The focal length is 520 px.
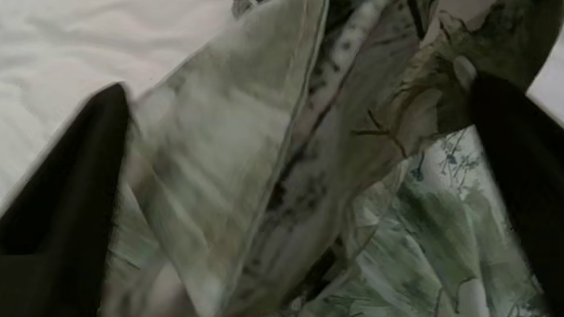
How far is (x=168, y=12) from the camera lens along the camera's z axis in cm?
44.7

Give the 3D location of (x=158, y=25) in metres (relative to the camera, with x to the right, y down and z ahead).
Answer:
(-0.108, -0.116, 0.441)

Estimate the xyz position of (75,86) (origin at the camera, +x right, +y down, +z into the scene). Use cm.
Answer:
(-17.4, -6.0, 42.4)

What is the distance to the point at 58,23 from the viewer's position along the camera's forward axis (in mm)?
451

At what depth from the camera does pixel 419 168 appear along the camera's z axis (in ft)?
1.21

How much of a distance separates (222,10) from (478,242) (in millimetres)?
273

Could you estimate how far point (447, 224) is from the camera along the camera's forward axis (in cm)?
35.0

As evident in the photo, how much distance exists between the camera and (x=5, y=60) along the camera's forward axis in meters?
0.44

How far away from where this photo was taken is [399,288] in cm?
32.7

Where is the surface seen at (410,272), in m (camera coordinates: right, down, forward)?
(0.079, 0.070, 0.333)

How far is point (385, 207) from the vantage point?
1.169 ft

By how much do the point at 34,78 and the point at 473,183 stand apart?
36.3cm

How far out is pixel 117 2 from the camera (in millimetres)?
456

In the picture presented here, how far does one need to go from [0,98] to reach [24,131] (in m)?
0.04

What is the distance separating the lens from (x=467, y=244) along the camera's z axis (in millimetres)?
346
